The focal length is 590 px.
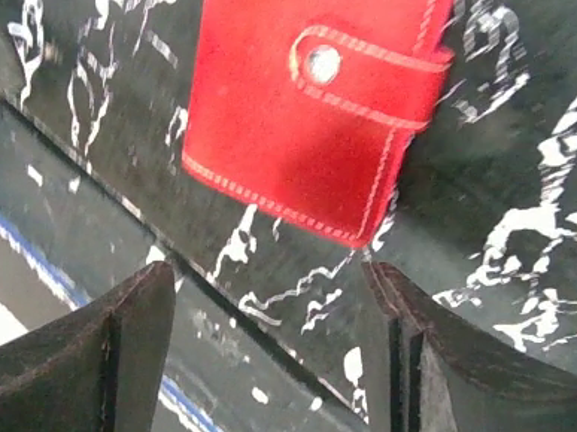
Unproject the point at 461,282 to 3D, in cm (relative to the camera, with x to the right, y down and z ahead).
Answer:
(5.6, 2.1, 18.8)

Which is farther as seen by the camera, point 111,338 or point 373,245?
point 373,245

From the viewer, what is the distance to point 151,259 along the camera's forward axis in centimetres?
26.6

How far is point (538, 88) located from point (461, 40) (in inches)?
0.98

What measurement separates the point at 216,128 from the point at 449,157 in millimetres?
73

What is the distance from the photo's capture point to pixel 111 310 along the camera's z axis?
4.10 inches

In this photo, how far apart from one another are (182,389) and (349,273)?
0.12 metres

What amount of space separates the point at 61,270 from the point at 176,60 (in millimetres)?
144

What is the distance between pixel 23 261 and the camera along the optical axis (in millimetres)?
312

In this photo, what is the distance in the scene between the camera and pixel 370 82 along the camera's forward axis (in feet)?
0.52

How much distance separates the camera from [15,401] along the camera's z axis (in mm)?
61

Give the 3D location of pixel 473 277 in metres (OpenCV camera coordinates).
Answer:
(0.059, 0.020, 0.186)

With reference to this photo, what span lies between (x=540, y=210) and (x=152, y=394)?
0.12 meters

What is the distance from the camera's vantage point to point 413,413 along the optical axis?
86mm

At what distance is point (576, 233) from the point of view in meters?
0.17

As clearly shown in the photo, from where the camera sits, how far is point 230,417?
0.907 ft

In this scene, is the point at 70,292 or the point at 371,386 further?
the point at 70,292

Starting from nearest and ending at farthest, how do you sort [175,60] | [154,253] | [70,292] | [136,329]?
[136,329] → [175,60] → [154,253] → [70,292]

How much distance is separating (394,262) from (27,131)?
18.7 cm

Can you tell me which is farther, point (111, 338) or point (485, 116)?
point (485, 116)

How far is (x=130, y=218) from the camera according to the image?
0.26m

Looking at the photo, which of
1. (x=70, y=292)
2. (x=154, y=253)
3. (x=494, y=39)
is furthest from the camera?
(x=70, y=292)

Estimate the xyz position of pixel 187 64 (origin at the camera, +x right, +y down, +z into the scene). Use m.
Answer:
(-0.037, -0.055, 0.212)
